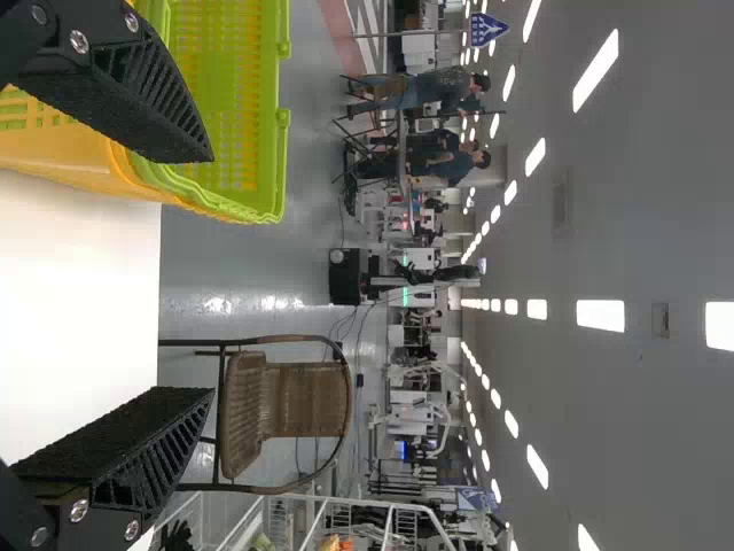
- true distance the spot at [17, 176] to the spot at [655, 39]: 13.7 feet
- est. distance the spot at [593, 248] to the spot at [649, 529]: 8.1 feet
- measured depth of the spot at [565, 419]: 17.0 feet
